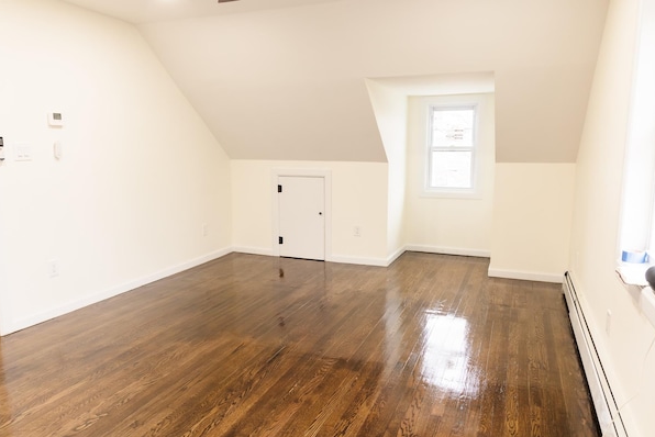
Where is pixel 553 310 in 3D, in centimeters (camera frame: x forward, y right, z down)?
(382, 188, 76)

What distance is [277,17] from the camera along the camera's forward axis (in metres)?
3.75

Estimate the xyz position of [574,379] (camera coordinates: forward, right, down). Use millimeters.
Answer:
(2689, 1450, 946)

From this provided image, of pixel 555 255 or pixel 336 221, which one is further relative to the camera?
pixel 336 221

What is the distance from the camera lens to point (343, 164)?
530cm

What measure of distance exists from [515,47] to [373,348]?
251 centimetres

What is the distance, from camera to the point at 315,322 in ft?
11.7

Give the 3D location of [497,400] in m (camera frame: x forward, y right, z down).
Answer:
(2.47, 0.91, 0.98)

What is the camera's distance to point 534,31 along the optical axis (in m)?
3.35

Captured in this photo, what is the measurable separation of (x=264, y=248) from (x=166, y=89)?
221 centimetres

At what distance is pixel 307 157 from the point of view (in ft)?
17.8

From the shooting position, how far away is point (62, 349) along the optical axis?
123 inches

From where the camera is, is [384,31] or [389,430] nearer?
[389,430]

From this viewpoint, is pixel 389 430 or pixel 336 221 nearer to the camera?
pixel 389 430

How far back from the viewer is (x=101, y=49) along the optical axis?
13.1ft

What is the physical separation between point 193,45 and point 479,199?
12.0ft

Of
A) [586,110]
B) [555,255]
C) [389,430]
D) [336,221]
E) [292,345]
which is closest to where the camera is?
[389,430]

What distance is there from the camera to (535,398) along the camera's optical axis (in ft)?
8.16

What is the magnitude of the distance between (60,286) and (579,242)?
4.23 m

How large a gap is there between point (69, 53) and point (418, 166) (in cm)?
396

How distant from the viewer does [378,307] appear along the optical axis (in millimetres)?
3885

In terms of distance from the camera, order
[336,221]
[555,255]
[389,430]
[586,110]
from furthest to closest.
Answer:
[336,221] → [555,255] → [586,110] → [389,430]

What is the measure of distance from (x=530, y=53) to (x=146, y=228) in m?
3.77
